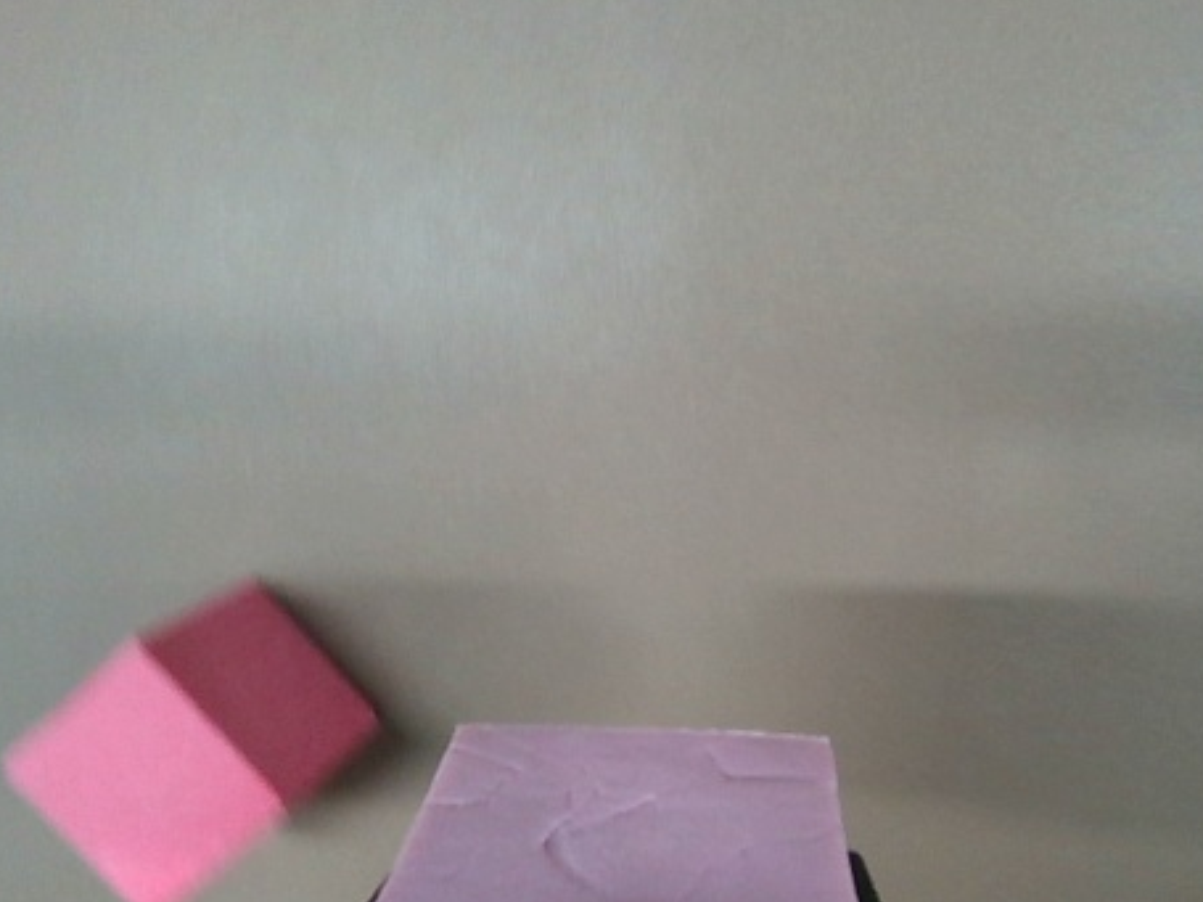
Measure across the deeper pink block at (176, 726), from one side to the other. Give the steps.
True size ≈ 6.1 cm
Opposite edges: (113, 655), (268, 829)
Apparent size = √((268 − 113)² + (829 − 655)²) = 233 px
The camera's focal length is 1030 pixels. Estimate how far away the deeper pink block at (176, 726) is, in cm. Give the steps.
Depth = focal length × true size / apparent size = 1030 × 6.1 / 233 = 27.0 cm
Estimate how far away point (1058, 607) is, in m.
0.292
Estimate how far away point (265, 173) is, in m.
0.291
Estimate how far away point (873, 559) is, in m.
0.296
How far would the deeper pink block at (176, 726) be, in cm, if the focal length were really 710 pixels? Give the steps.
Depth = focal length × true size / apparent size = 710 × 6.1 / 233 = 18.6 cm
